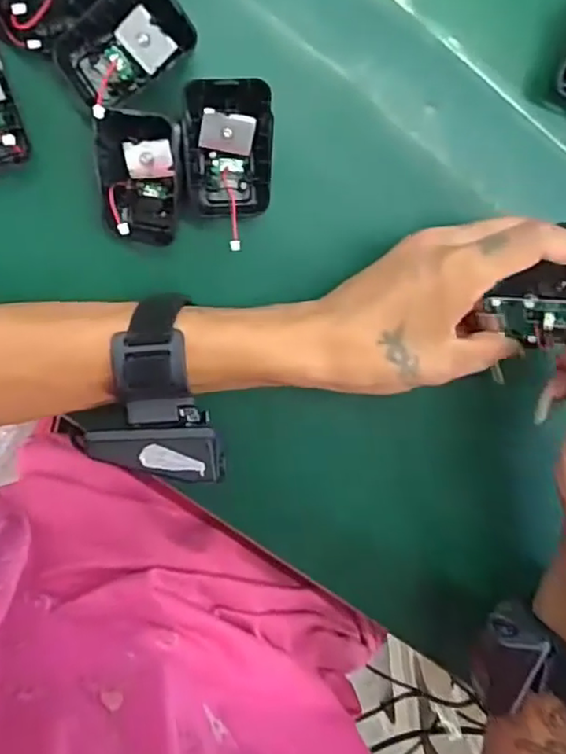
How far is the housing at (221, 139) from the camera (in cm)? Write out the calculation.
Edges: (227, 78), (227, 216)
Physical size ≈ 7.1 cm
Apparent size = 216 - 78 = 138 px
Focal length ≈ 630 px
Depth = focal length * physical size / apparent size = 630 * 7.1 / 138 = 32.4 cm
